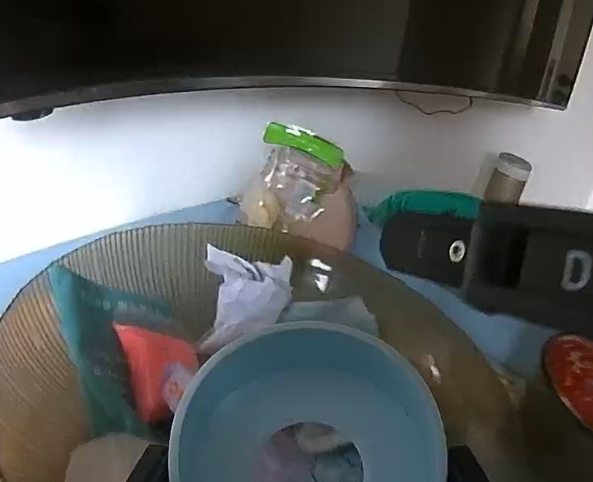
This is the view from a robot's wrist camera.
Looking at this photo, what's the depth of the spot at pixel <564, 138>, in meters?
Roughly 1.307 metres.

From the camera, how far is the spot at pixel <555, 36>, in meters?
Its depth is about 0.674 metres.

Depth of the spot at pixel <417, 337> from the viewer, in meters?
Estimated at 0.321 metres.

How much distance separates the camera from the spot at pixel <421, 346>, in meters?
The spot at pixel <421, 346> sits about 0.316 metres away.

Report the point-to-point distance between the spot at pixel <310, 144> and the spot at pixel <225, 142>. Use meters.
Looks like 0.104 metres.

